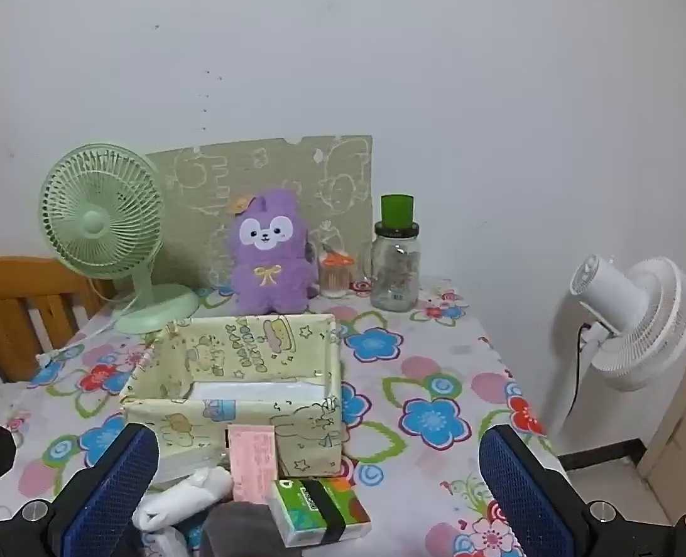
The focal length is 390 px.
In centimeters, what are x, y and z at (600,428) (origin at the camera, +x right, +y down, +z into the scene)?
(86.0, 46.2, 99.4)

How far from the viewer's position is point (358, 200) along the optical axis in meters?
0.710

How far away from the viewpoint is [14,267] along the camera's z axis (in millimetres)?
673

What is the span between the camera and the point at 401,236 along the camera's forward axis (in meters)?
0.592

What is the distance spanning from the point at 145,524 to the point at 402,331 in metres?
0.441

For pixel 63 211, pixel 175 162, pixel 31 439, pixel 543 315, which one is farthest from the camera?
pixel 543 315

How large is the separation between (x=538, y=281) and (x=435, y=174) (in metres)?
0.336

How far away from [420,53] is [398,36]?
0.050 metres

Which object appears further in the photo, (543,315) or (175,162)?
(543,315)

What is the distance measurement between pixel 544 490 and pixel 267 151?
2.246 ft

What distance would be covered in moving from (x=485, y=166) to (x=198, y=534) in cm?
72.9

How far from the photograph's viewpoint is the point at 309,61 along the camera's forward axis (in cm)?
60.9

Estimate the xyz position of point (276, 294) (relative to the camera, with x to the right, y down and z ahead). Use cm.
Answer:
(-10.8, 2.6, 62.0)

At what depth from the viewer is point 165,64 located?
23.15 inches

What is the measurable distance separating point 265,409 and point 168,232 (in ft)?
1.802

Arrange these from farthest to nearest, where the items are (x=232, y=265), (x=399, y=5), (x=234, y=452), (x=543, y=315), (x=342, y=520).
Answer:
1. (x=543, y=315)
2. (x=232, y=265)
3. (x=399, y=5)
4. (x=234, y=452)
5. (x=342, y=520)

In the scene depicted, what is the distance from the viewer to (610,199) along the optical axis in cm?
71.2

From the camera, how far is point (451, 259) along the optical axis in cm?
75.6

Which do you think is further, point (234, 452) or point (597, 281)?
point (597, 281)

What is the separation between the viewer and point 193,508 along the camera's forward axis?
9.53 inches

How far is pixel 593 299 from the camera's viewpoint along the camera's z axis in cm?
61.9

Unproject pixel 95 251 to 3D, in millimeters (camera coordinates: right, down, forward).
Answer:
(-364, -49, 490)

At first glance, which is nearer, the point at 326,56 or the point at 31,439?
the point at 31,439
